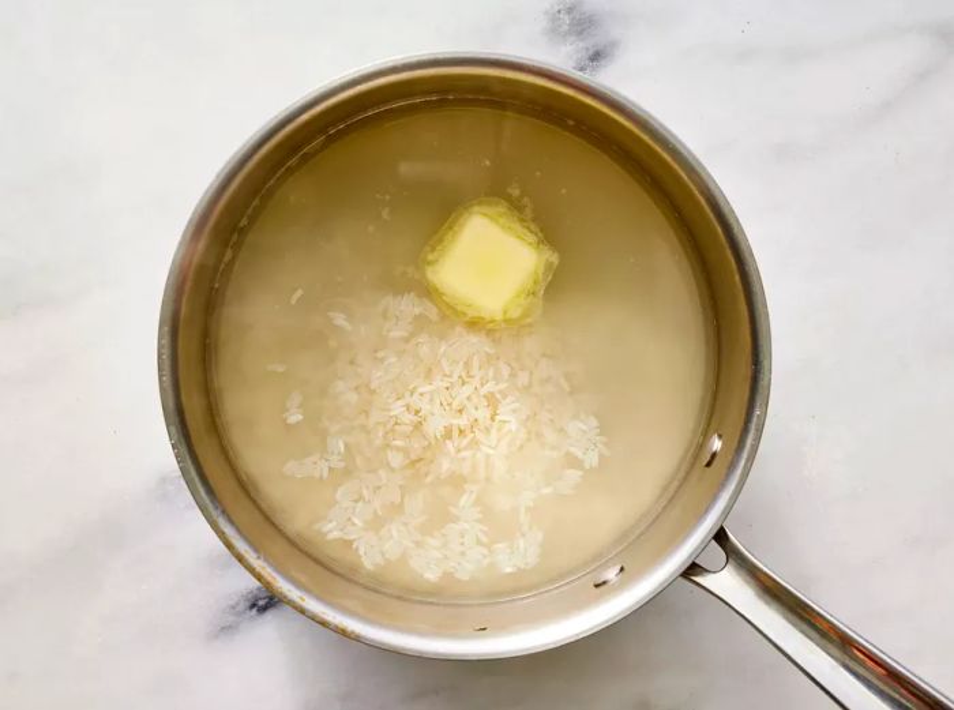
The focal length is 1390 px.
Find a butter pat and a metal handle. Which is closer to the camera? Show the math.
Butter pat: at (488, 265), depth: about 50.6 cm
Metal handle: at (814, 637), depth: about 45.2 cm
Comparison: 45.2 < 50.6
Closer: metal handle
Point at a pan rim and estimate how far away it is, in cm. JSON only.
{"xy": [514, 638], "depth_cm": 47.5}
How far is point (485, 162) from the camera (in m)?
0.51
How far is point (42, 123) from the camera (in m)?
0.53
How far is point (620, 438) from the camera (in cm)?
50.9
